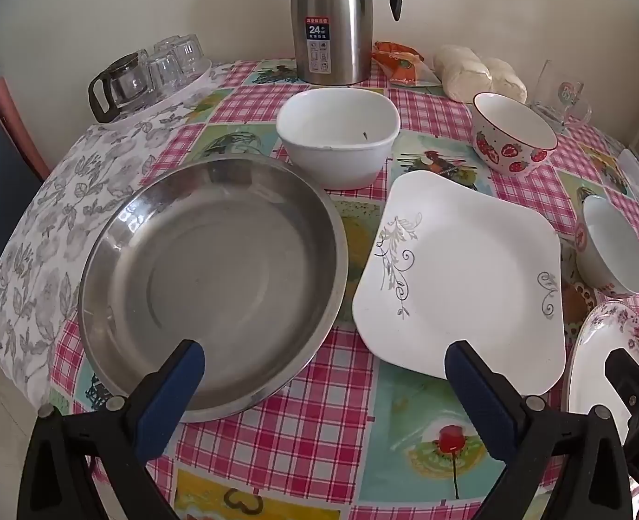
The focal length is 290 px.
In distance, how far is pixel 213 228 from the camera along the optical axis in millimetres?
250

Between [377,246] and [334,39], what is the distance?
33.3 centimetres

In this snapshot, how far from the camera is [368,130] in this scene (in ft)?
0.933

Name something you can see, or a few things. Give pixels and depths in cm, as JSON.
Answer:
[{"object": "shiny metal pan", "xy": [213, 280], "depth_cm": 22.3}, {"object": "tablecloth", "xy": [324, 443], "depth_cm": 15.4}, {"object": "flask", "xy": [331, 16], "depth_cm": 29.1}]

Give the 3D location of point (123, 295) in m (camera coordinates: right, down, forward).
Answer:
(-0.181, 0.033, 0.215)

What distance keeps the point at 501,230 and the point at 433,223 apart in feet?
0.221

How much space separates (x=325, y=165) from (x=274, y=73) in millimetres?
341

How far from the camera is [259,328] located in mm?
200

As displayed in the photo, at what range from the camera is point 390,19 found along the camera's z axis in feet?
1.272

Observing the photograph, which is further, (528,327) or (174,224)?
(174,224)

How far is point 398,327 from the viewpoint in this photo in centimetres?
17.6

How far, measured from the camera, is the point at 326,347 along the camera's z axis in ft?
0.626

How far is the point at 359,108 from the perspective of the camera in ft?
0.886

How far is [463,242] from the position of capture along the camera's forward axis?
221mm

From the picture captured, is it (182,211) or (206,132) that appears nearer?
(182,211)

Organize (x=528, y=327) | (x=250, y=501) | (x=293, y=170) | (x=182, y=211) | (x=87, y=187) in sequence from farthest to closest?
1. (x=87, y=187)
2. (x=182, y=211)
3. (x=293, y=170)
4. (x=528, y=327)
5. (x=250, y=501)

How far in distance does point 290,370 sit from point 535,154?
30.3 cm

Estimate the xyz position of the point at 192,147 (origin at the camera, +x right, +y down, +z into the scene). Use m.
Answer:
(-0.166, -0.147, 0.324)
